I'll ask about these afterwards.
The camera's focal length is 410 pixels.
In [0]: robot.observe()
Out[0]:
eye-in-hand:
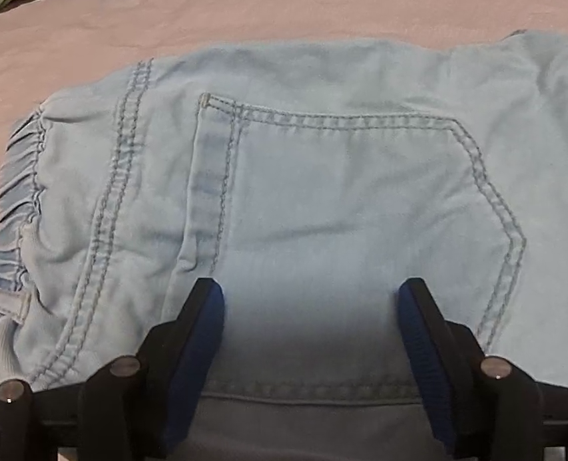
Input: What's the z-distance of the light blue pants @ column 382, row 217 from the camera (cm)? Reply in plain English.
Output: Roughly 10.9 cm from the viewpoint.
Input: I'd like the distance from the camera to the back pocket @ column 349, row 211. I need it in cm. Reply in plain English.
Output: That's 11.1 cm.
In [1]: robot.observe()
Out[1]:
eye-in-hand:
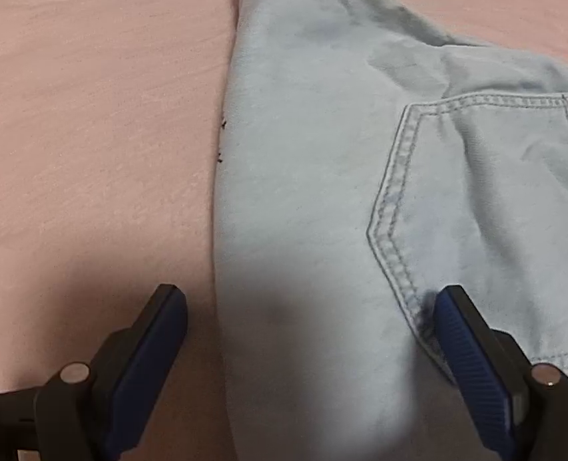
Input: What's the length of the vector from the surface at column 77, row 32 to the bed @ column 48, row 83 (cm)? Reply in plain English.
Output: 2.7 cm
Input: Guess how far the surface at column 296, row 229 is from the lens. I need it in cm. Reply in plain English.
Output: It's roughly 10.9 cm from the lens.
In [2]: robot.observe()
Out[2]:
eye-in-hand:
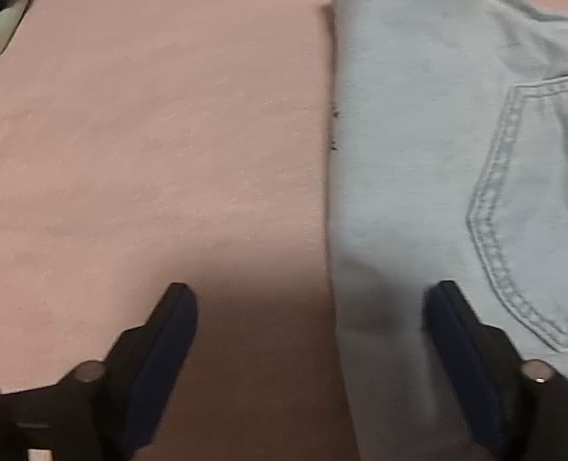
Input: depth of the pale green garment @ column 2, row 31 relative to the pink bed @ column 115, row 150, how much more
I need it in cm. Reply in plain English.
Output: By about 3.7 cm.
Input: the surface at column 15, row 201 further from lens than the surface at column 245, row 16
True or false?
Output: False.
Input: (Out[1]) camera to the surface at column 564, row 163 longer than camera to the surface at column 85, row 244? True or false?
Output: True.
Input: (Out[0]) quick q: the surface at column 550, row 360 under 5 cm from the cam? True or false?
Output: False.
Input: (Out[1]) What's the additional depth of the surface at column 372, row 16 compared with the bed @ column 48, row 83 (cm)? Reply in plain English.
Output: by 2.2 cm
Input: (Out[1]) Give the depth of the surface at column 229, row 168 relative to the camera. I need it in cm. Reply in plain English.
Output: Somewhere near 11.4 cm.
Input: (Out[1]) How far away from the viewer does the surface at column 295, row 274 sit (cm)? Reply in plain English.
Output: Somewhere near 10.5 cm.
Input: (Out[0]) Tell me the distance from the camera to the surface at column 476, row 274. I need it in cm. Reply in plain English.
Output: Close to 9.8 cm.
